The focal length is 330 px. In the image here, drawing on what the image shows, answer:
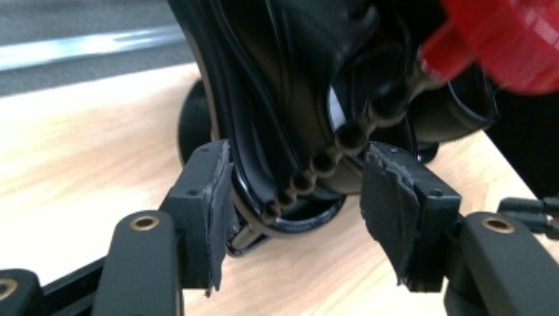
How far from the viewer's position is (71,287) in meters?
0.063

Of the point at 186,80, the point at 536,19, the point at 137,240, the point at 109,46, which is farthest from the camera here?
the point at 109,46

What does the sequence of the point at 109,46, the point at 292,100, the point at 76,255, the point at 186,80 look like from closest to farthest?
the point at 292,100, the point at 76,255, the point at 186,80, the point at 109,46

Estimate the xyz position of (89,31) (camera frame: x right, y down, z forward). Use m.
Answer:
(-0.691, -0.462, 1.184)

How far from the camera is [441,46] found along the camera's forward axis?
11.6cm

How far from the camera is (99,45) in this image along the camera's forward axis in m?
1.168

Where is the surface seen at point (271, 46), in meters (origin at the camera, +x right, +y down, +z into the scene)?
(-0.006, -0.072, 0.217)

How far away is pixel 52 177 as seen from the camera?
321 mm

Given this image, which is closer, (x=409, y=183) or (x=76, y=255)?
(x=409, y=183)

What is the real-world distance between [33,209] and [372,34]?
329mm

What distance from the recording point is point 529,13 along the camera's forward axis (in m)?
0.098

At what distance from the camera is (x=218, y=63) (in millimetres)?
238

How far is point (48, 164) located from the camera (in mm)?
325

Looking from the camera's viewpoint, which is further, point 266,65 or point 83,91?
point 83,91

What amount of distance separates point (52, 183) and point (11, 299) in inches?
12.79

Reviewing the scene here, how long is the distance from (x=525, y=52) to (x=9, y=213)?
1.257 feet

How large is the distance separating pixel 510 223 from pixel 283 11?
177 mm

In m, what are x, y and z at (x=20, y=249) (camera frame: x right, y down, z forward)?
(-0.231, 0.081, 0.283)

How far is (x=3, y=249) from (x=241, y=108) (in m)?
0.246

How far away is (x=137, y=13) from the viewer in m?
1.320

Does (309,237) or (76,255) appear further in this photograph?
(309,237)

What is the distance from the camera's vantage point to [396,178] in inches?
3.38

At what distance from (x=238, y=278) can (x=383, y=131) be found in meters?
0.207
